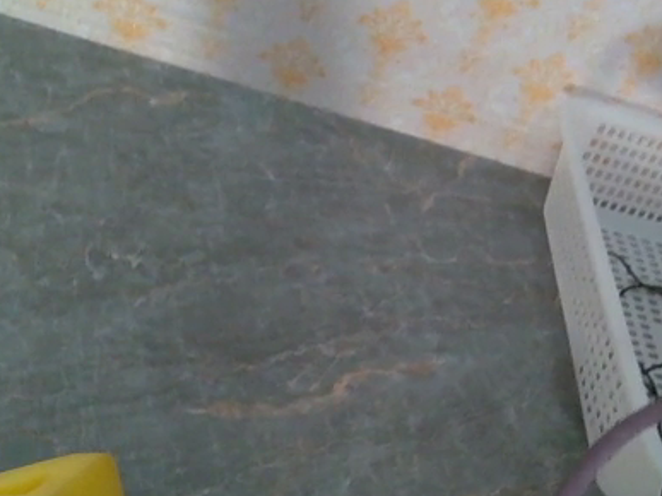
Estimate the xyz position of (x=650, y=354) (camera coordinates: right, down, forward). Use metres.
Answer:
(0.263, 0.088, 0.534)

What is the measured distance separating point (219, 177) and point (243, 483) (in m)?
0.241

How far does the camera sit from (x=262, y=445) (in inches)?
16.24

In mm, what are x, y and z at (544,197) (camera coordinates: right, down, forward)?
(206, -49, 635)

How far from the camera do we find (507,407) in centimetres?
47.4

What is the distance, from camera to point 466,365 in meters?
0.488

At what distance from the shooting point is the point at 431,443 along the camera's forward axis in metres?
0.442

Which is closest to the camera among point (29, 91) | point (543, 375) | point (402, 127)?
point (543, 375)

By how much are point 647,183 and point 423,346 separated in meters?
0.287

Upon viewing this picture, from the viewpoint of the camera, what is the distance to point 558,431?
0.473m

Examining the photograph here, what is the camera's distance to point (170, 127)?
556 millimetres

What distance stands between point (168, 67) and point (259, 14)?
0.322 ft

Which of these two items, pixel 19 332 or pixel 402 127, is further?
pixel 402 127

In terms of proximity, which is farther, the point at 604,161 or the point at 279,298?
the point at 604,161

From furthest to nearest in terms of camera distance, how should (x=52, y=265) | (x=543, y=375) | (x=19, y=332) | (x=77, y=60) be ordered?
(x=77, y=60), (x=543, y=375), (x=52, y=265), (x=19, y=332)

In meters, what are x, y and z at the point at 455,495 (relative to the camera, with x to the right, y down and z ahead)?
(0.080, 0.157, 0.424)

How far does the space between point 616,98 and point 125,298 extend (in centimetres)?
44.5

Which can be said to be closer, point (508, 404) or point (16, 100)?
point (508, 404)

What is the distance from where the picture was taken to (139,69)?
588mm

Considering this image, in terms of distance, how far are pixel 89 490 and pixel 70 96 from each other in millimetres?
511

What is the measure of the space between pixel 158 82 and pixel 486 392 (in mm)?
372

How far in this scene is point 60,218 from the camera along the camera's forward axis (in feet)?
1.554

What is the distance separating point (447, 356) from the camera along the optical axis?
488 mm
